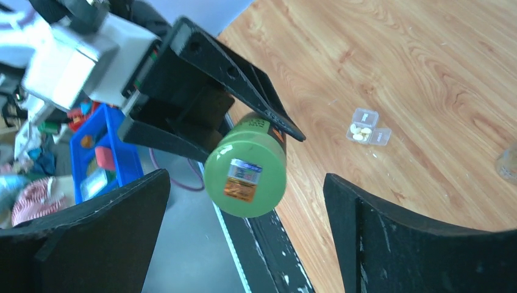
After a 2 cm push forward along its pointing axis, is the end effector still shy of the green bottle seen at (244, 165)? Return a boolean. False
